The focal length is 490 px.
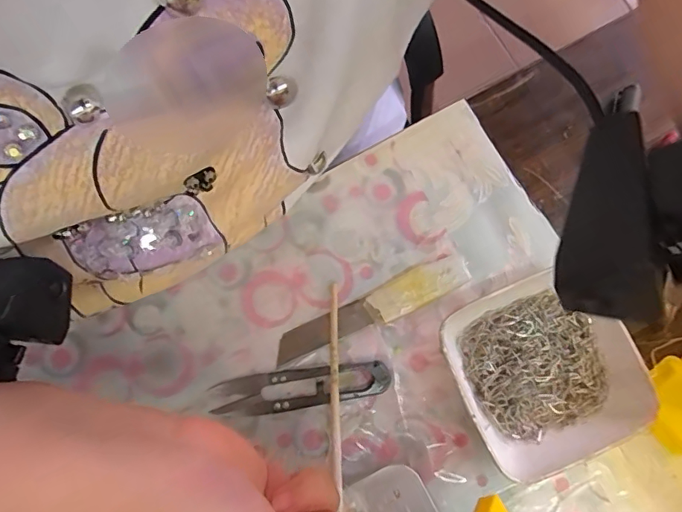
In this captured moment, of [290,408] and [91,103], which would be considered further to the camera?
[290,408]

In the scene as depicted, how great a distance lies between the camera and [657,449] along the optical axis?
0.910 feet

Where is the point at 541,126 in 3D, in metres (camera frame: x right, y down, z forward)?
(0.132, -0.085, 0.320)

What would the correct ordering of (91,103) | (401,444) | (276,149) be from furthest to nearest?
(401,444), (276,149), (91,103)

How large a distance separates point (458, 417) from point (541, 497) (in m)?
0.06

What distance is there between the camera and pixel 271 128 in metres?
0.22

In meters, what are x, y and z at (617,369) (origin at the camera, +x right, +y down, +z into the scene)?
(0.155, 0.064, 0.272)

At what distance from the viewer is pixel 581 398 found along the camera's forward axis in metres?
0.27

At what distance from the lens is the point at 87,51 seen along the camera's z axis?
15.8 centimetres

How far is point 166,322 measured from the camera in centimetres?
28.9

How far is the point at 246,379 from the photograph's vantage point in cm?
28.6

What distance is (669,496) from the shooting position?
273 millimetres

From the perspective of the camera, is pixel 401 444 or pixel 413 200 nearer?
pixel 401 444

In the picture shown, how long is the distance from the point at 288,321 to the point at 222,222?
0.270 feet

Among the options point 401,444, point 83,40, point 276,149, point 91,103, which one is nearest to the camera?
point 83,40

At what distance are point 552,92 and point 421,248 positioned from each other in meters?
0.14

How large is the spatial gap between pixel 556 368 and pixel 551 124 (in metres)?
0.16

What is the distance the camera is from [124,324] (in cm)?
28.9

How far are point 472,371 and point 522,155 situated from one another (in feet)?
0.46

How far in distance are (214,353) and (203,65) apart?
0.17 m

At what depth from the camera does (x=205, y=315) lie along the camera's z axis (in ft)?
0.96

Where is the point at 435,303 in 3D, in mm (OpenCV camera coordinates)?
(56, 28, 289)

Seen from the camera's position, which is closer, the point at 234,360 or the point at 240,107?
the point at 240,107
